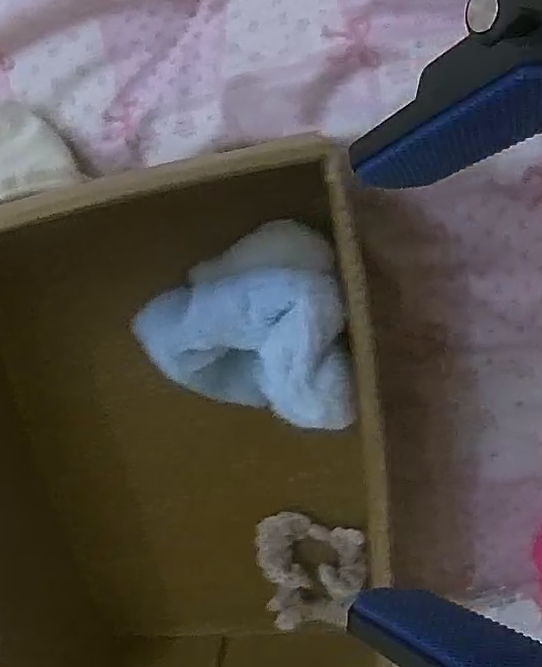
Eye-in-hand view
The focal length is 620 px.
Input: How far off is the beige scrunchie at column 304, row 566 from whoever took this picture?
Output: 32.4 cm.
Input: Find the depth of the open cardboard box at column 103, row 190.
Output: 16.8 cm.
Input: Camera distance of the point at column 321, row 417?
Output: 23.3 cm.
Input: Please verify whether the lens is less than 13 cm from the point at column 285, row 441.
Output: Nope.
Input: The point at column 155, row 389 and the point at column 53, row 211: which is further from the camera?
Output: The point at column 155, row 389.
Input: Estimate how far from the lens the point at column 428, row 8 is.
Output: 20.0 cm.
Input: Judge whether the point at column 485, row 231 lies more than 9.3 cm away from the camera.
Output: Yep.
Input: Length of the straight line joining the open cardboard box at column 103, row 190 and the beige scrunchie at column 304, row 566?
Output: 23.9 cm.
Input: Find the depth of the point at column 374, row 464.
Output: 19.5 cm.
